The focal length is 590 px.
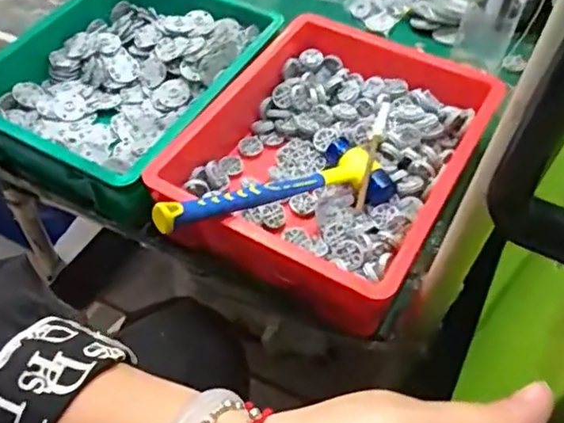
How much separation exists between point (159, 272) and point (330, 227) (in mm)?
448

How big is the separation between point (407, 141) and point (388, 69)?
0.423 ft

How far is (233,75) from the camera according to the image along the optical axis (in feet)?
2.231

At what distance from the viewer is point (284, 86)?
73.5 cm

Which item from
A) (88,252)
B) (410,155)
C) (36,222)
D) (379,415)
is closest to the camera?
(379,415)

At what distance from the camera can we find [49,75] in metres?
0.735

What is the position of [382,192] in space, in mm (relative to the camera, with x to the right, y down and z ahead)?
(108, -20, 644)

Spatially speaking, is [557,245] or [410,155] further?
[410,155]

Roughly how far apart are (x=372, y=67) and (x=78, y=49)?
381 mm

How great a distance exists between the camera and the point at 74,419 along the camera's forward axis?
0.242 metres

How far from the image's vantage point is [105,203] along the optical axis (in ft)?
2.119

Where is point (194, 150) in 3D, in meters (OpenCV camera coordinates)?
(-0.094, -0.065, 0.624)

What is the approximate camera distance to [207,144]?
0.646 meters

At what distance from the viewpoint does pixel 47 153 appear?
1.923 feet

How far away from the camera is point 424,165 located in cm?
65.9

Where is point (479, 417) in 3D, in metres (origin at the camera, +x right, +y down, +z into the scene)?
(0.070, 0.073, 0.214)

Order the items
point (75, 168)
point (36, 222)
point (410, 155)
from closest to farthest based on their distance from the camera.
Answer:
point (75, 168), point (410, 155), point (36, 222)

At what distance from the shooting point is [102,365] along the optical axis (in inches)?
10.18

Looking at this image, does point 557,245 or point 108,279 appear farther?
point 108,279

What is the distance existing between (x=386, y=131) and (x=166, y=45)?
0.998 ft

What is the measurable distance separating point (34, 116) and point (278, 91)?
0.302 m

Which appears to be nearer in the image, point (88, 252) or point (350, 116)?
point (350, 116)

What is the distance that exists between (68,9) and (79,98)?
124mm
